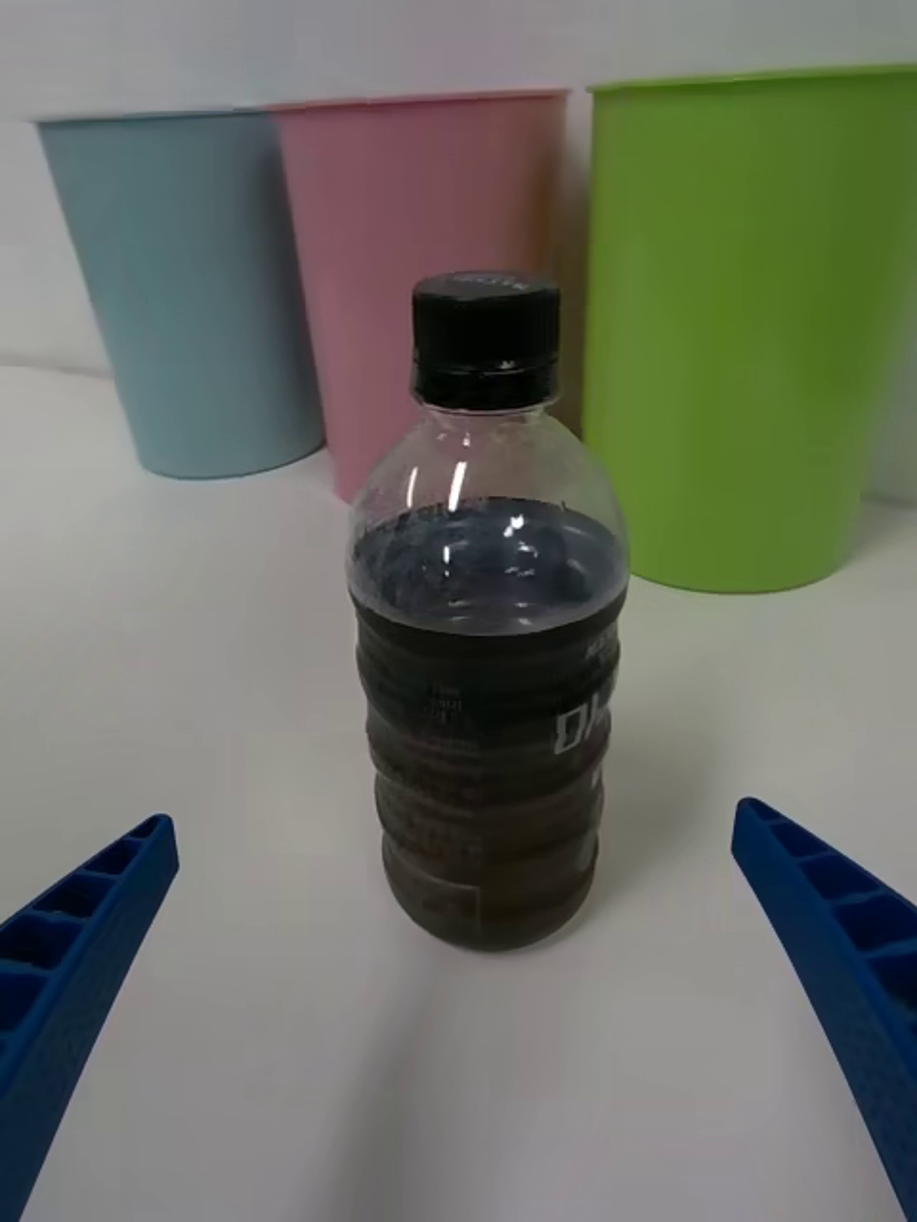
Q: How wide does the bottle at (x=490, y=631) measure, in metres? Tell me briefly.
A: For the bottle at (x=490, y=631), the width is 0.063 metres.
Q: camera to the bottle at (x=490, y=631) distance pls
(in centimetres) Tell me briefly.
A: The bottle at (x=490, y=631) sits 16.0 centimetres from the camera.
